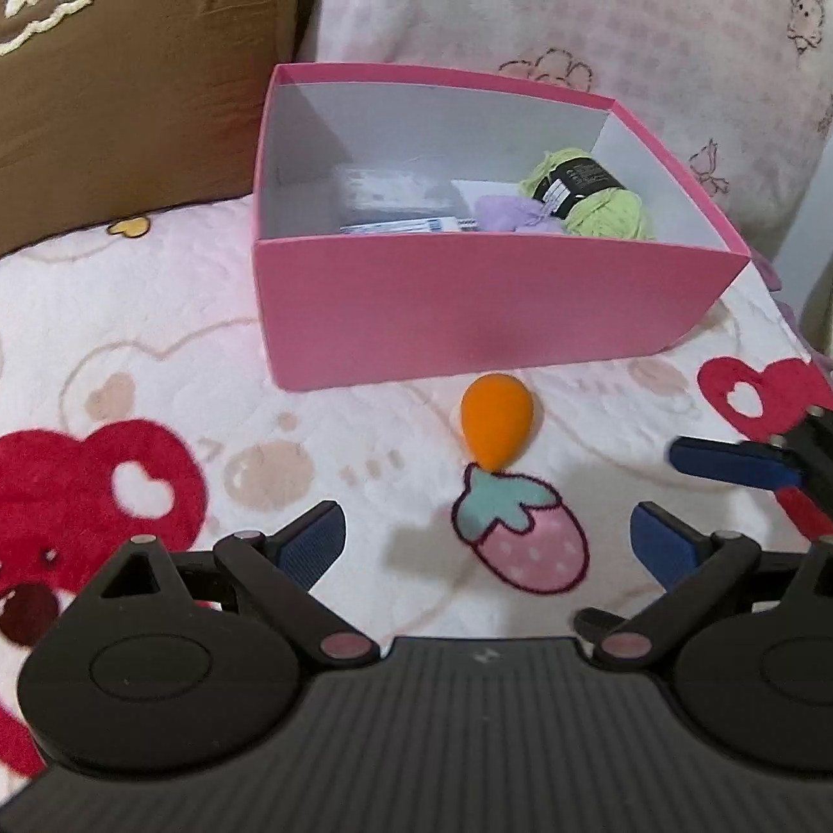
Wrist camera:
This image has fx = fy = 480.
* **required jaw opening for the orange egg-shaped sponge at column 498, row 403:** 4 cm
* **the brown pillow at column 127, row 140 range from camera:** 22 cm
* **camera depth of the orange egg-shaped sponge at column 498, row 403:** 25 cm
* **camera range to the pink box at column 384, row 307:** 21 cm
